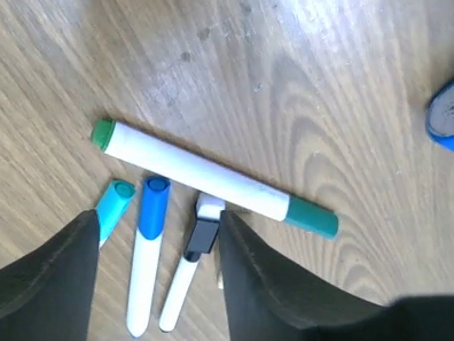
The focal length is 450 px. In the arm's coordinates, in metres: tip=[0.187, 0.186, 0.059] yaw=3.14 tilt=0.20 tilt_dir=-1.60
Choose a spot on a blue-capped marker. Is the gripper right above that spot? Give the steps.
Blue-capped marker: pixel (156, 187)
Where the gripper would land: (159, 144)
Gap right in the picture ≈ -0.002 m
Gap up in the picture ≈ -0.024 m
Picture right, in the arm's axes = (cos(yaw), sin(yaw)) = (cos(3.14), sin(3.14)) = (-1.000, 0.002)
Picture up, in the arm's axes = (-sin(yaw), cos(yaw)) = (-0.002, -1.000)
Move = gap right × picture right + gap up × picture up = -0.002 × (-1.000, 0.002) + (-0.024) × (-0.002, -1.000) = (0.002, 0.024) m
Target = tip + move = (0.187, 0.186) + (0.002, 0.024) = (0.189, 0.210) m
Length of the move = √(0.002² + 0.024²) = 0.024 m
Lined up (within 0.02 m)? 0.024 ≥ 0.02, so no
